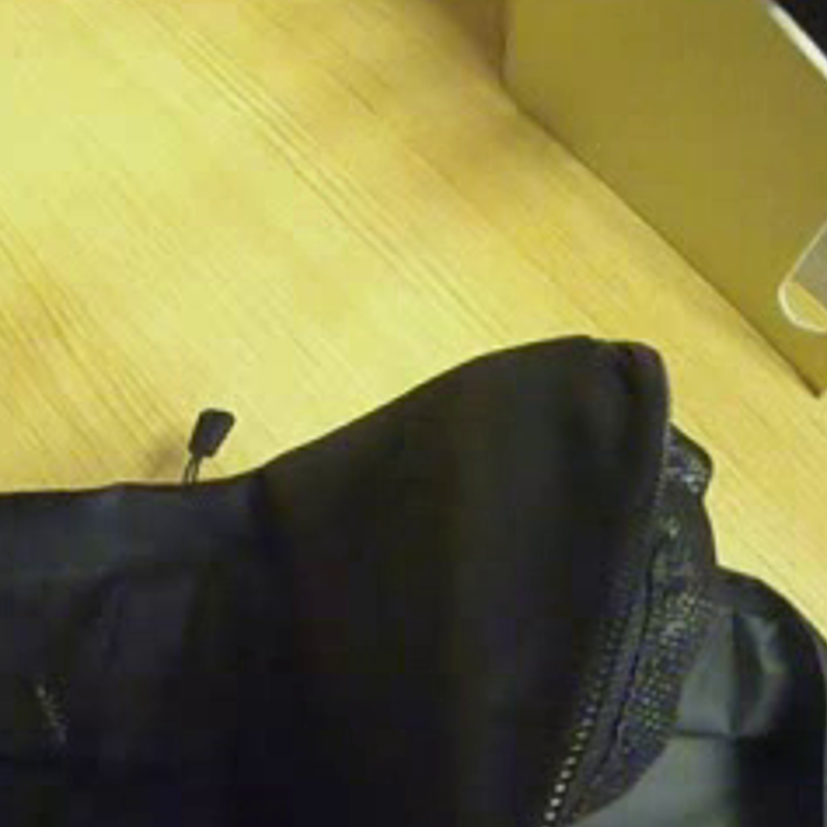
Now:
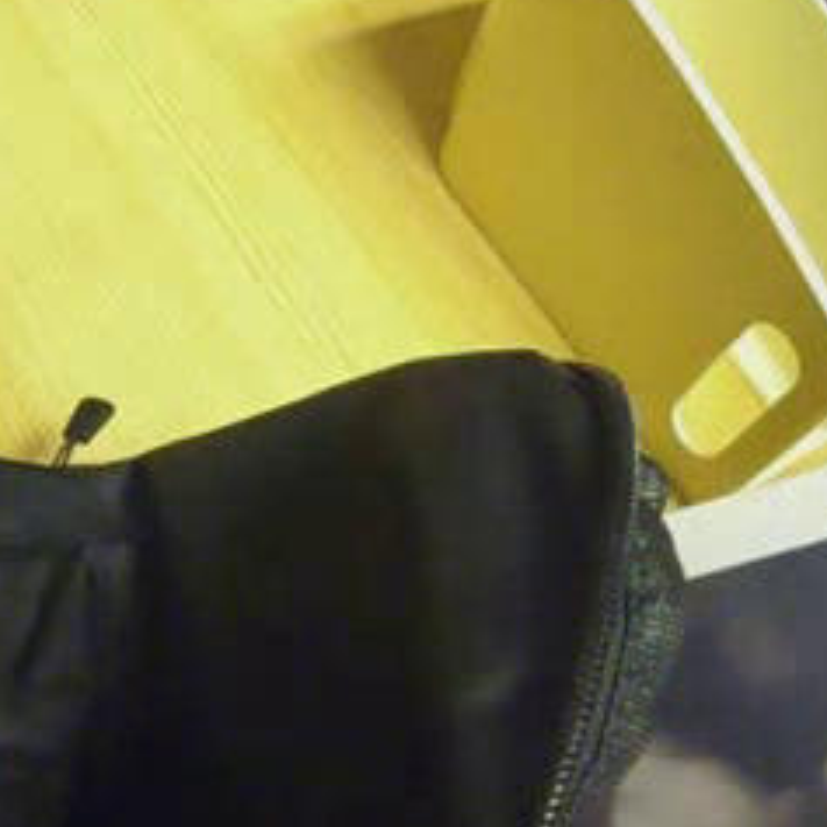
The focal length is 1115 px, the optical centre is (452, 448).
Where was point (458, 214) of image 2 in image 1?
[535, 130]
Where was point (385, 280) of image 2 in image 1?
[476, 208]
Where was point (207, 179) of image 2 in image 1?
[281, 139]
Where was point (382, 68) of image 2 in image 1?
out of view
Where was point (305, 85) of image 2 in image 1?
[355, 24]
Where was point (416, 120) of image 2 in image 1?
[475, 40]
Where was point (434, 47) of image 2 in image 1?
out of view
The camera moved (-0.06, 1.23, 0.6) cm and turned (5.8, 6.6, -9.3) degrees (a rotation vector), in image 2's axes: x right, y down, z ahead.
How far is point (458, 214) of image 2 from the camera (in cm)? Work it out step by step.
Same point in image 1: (535, 130)
Lens distortion: too large to triangulate
Depth by eye ≈ 48.8 cm
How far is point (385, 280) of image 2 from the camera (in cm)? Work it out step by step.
Same point in image 1: (476, 208)
Lens distortion: too large to triangulate
Depth by eye ≈ 46.2 cm
